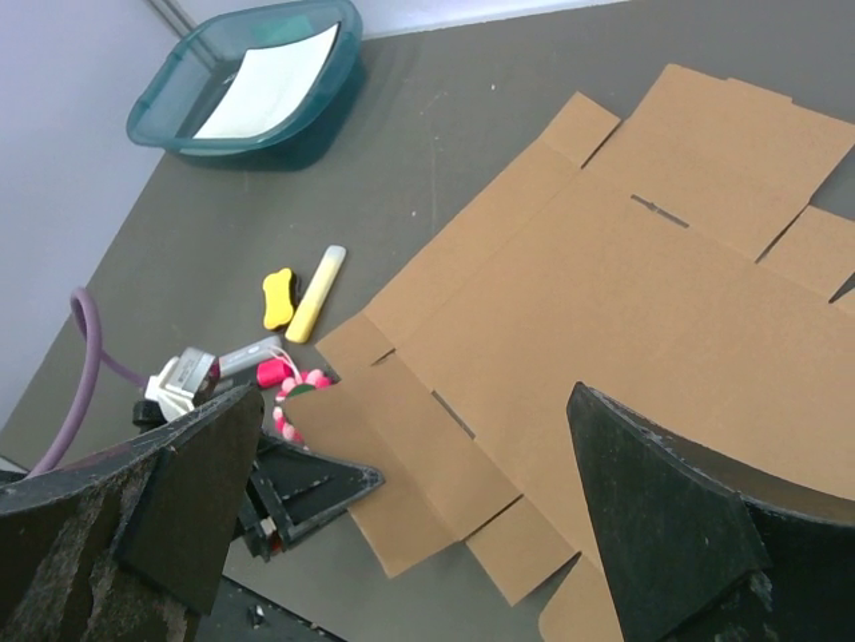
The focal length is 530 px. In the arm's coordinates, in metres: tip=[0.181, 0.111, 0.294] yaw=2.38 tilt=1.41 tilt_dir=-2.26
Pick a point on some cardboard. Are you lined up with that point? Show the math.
Cardboard: pixel (651, 261)
Going straight down, the gripper lands at: (571, 532)
Offset right in the picture ≈ 0.097 m
Offset up in the picture ≈ 0.210 m
Picture right, in the arm's axes = (cos(yaw), sin(yaw)) = (cos(2.38), sin(2.38)) = (-0.724, 0.690)
Picture up, in the arm's axes = (-sin(yaw), cos(yaw)) = (-0.690, -0.724)
Move = offset right × picture right + offset up × picture up = 0.097 × (-0.724, 0.690) + 0.210 × (-0.690, -0.724) = (-0.215, -0.085) m
Goal = tip + move = (0.181, 0.111) + (-0.215, -0.085) = (-0.034, 0.026) m
Distance to move = √((-0.215)² + (-0.085)²) = 0.231 m
Lined up (within 0.02 m)? 0.231 ≥ 0.02, so no
